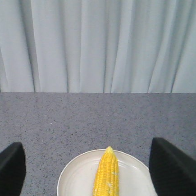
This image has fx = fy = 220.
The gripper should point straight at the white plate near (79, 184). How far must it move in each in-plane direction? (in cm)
left by 1.1 cm and down by 25.8 cm
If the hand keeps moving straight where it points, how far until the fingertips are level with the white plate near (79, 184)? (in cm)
~26.1 cm
